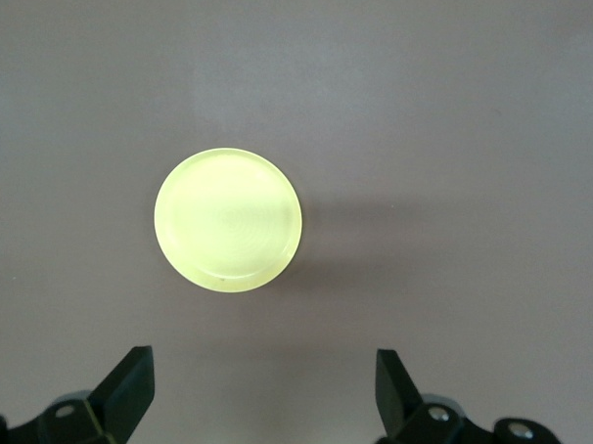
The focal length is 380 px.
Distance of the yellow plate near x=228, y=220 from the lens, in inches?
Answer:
19.4
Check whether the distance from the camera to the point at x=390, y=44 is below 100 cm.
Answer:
yes
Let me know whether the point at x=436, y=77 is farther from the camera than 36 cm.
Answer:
yes
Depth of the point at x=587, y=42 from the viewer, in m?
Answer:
0.444
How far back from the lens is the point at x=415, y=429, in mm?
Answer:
99
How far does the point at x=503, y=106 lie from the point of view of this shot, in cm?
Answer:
46.0
